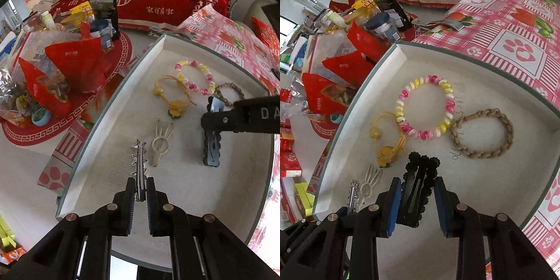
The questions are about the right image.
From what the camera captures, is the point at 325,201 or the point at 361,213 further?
the point at 325,201

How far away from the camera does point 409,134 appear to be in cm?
14.3

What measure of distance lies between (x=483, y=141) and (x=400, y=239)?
0.469 ft

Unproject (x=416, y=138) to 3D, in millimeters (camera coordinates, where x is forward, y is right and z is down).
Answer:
(142, -4, -1)

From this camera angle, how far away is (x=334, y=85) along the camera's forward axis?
360 millimetres

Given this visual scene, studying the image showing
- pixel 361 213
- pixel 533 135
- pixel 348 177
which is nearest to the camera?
pixel 361 213

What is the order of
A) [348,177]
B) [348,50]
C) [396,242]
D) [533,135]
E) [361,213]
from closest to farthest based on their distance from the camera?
1. [361,213]
2. [533,135]
3. [396,242]
4. [348,177]
5. [348,50]

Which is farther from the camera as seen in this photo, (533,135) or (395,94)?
(395,94)

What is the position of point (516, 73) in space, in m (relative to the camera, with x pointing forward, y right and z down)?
(0.119, 0.112, -0.079)

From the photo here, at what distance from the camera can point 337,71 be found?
30.8cm

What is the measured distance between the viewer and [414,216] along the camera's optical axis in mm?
123

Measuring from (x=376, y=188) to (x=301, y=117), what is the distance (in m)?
2.03

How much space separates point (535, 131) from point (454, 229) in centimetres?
12.0

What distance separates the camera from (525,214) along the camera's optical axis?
3.68 inches

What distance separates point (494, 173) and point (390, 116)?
12.7 centimetres

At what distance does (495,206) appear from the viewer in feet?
0.35

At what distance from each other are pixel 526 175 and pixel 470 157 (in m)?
0.06

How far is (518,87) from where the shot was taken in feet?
0.31

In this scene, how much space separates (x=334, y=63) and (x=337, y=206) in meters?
0.34

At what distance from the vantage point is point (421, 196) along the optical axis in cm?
12.3

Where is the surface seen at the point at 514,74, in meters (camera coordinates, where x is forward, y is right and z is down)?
(0.120, 0.110, -0.078)

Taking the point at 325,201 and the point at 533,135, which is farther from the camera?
the point at 325,201

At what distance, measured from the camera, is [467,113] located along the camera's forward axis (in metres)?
0.13
